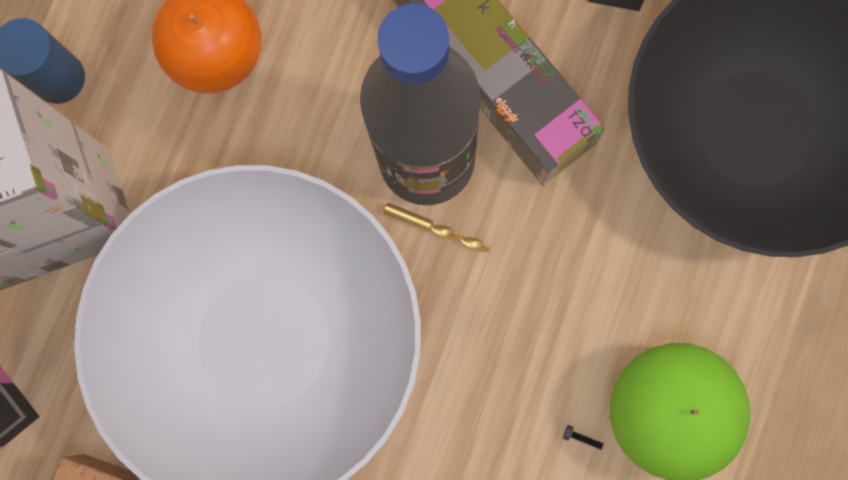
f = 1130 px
**Which one is more distant from the lens: the point at (396, 161) or the bowl at pixel (748, 120)? Return JSON.**
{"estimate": "bowl at pixel (748, 120)"}

**Let me know the depth of the point at (396, 211). (Unit: millimeters) Return JSON.**
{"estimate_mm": 688}

**Looking at this photo, is the bottle at pixel (421, 108) farther from the camera than the point at (502, 64)? Return JSON.**
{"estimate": false}

